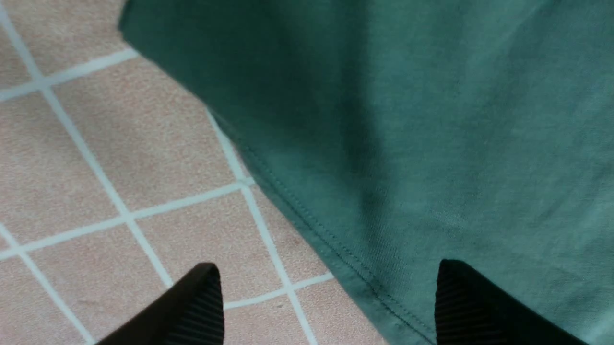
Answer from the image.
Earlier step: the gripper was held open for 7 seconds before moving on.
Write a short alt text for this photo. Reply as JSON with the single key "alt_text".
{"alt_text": "A green cloth with a stitched edge lying on a tan surface with pale grid lines, with two dark gripper fingertips at the bottom."}

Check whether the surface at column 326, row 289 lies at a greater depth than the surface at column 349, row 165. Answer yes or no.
yes

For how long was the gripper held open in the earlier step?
7 seconds

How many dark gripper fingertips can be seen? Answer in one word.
Two

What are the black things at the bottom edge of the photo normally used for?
Gripping and picking things up

